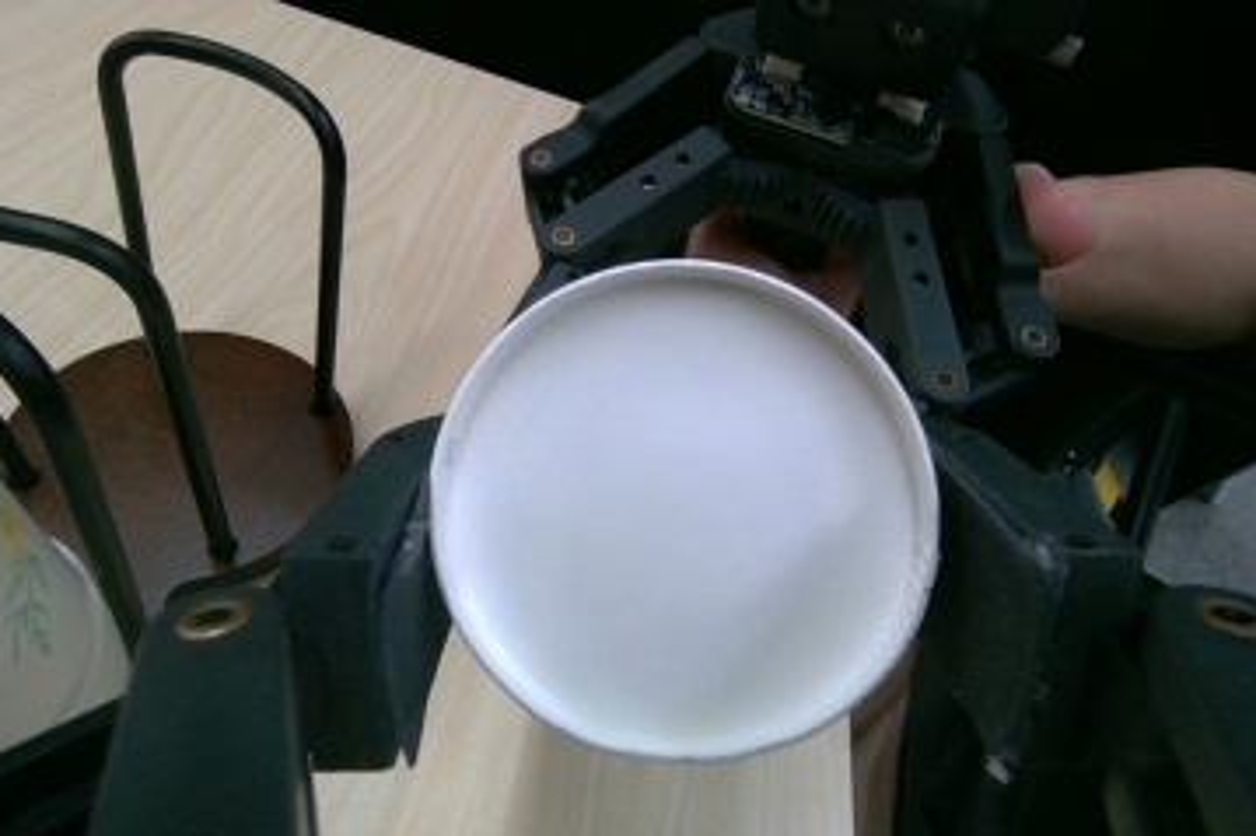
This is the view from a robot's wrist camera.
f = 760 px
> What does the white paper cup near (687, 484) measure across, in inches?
2.1in
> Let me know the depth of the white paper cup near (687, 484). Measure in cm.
8.3cm
